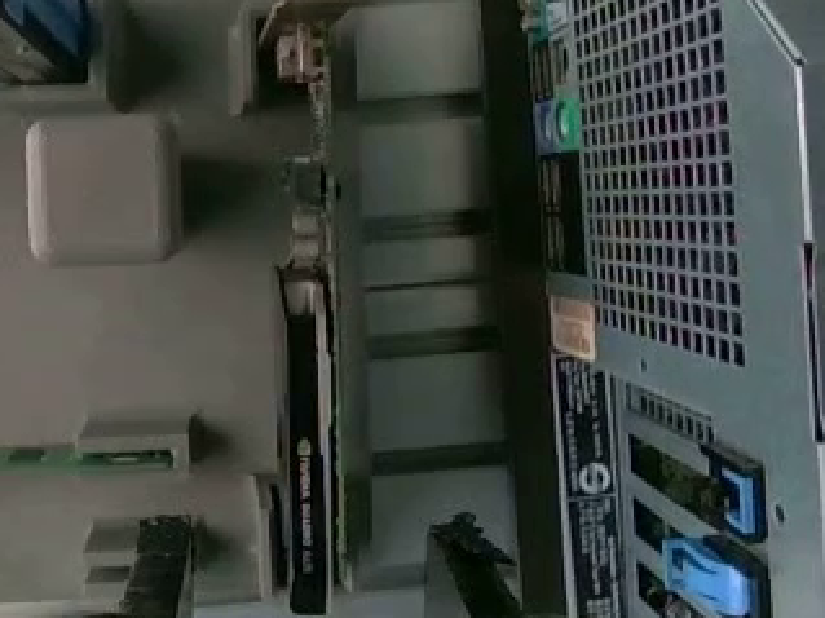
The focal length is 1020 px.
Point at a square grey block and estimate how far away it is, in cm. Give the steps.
Location: (104, 190)
Opposite edges: (30, 192), (180, 187)
Span in pixels = √((180 − 30)² + (192 − 187)²) = 150 px
True span ≈ 2.9 cm
Depth = focal length × true span ÷ span in pixels = 1020 × 2.9 ÷ 150 = 19.7 cm
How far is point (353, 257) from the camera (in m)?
0.34
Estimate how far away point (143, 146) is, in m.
0.20
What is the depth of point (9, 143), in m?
0.33
